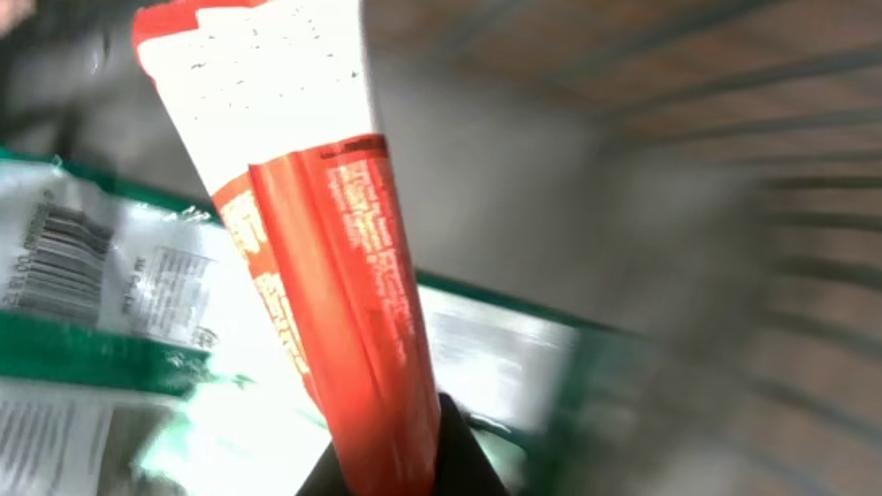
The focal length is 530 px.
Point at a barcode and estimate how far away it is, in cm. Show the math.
Location: (60, 294)
Edges: (55, 316), (83, 213)
Size in the image = √((83 − 55)² + (316 − 213)²) = 107 px
Physical size ≈ 3.6 cm
Depth = focal length × physical size ÷ size in the image = 530 × 3.6 ÷ 107 = 17.8 cm
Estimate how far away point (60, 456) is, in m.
0.168
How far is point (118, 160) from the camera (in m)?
0.196
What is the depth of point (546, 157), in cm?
22.9
